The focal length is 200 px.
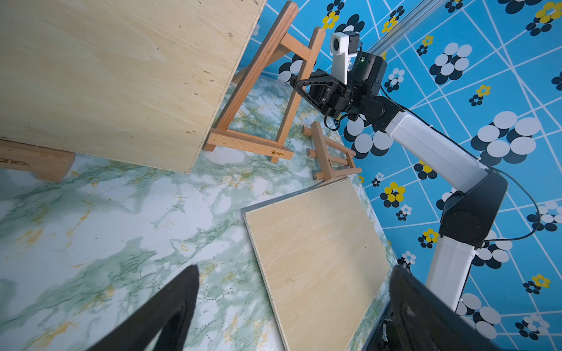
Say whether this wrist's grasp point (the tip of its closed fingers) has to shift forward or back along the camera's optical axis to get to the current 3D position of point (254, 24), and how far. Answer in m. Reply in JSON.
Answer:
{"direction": "forward", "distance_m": 0.118}

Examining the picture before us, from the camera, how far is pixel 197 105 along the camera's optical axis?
0.236 m

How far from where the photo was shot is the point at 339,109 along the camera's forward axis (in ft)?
1.352

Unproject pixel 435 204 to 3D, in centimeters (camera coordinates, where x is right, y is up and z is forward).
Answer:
(50.8, -12.9, 69.1)

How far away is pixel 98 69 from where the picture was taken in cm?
18.1

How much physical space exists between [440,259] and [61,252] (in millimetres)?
563

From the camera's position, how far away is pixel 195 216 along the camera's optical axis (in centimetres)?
31.9

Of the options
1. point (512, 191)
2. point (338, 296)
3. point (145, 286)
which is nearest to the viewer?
point (145, 286)

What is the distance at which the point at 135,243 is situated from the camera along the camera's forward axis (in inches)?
10.06

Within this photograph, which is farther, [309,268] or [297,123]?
[297,123]

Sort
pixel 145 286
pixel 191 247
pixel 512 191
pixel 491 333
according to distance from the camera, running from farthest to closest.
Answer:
pixel 491 333 > pixel 512 191 > pixel 191 247 > pixel 145 286

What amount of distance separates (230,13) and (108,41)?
0.112 meters

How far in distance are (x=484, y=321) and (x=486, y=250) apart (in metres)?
0.216

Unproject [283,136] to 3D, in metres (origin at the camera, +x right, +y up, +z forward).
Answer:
(-0.015, 0.059, 0.422)

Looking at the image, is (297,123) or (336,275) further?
(297,123)

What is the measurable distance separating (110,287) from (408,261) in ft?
2.856

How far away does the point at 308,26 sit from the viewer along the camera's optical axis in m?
0.576

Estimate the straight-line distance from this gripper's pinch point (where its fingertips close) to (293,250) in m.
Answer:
0.343

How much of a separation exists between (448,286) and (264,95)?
606mm

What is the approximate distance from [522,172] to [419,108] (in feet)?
1.056

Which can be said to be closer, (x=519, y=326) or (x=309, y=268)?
(x=309, y=268)

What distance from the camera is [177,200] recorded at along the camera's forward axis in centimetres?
31.1

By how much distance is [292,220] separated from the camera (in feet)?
1.484

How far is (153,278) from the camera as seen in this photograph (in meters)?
0.252

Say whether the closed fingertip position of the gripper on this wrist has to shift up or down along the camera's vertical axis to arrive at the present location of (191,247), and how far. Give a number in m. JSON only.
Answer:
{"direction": "down", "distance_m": 0.066}

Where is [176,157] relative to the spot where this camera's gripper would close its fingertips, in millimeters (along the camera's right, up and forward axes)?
(-153, 60, 168)

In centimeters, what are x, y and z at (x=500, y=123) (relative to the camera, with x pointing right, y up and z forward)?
(60.8, 11.3, 56.7)
